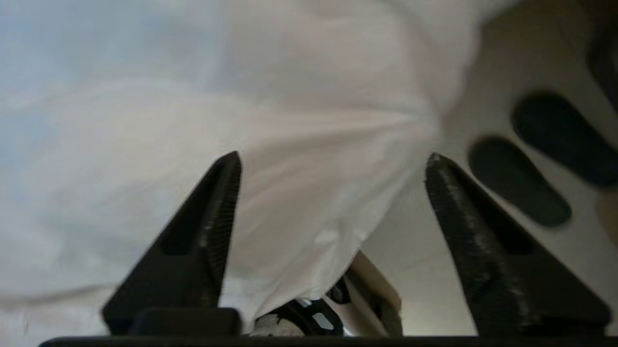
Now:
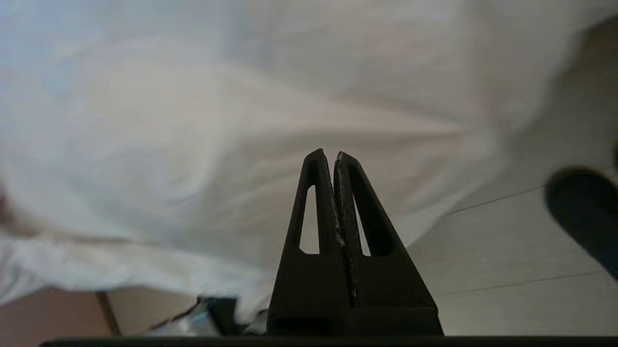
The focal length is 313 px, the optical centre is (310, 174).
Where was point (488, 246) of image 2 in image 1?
[431, 215]
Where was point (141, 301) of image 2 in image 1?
out of view
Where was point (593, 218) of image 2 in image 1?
[504, 172]
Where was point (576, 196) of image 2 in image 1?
[489, 158]
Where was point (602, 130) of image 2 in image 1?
[496, 101]
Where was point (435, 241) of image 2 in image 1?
[387, 222]
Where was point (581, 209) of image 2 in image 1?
[495, 167]
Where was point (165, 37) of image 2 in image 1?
[127, 83]
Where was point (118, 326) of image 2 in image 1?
out of view
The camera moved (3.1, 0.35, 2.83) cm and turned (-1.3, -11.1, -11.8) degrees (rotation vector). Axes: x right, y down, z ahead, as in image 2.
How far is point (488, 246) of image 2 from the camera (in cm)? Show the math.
In image 1: (431, 215)
Lens distortion: small
Corrected for the turn = (431, 215) rotated by (1.3, 11.1, 11.8) degrees = (494, 244)
Shift in x = 494 - 488 = 6 px, too small to triangulate
Depth: about 78.2 cm
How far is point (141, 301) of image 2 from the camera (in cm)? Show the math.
In image 1: out of view, so can't triangulate
Depth: about 151.8 cm
